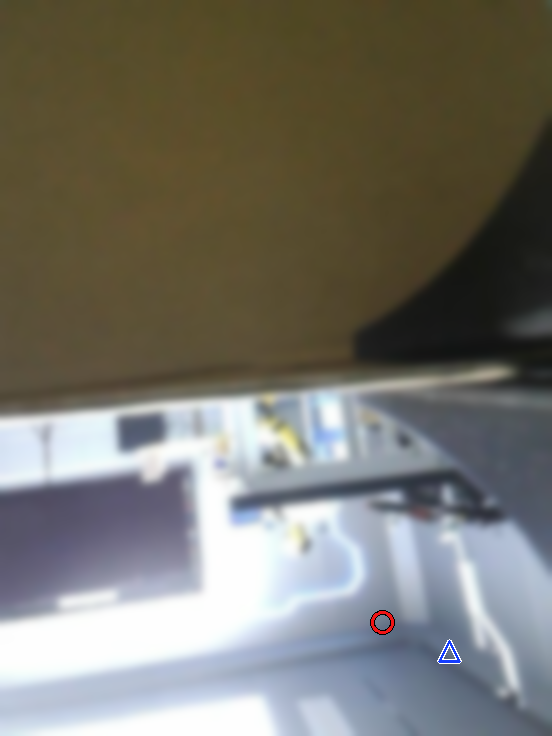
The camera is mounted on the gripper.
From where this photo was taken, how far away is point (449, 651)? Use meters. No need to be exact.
5.0 m
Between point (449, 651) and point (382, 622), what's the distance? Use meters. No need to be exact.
0.6 m
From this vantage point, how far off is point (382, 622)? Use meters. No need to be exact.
5.2 m
